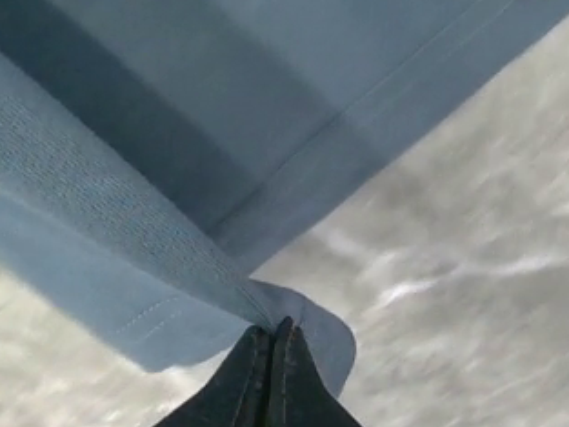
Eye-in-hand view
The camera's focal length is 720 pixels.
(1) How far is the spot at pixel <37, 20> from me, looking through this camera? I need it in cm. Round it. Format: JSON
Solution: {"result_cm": 17}
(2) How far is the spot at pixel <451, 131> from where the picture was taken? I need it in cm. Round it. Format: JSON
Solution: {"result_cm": 20}
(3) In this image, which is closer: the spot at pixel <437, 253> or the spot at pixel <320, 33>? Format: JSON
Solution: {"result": "spot at pixel <320, 33>"}
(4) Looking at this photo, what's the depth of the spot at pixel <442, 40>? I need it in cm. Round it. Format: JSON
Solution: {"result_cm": 19}
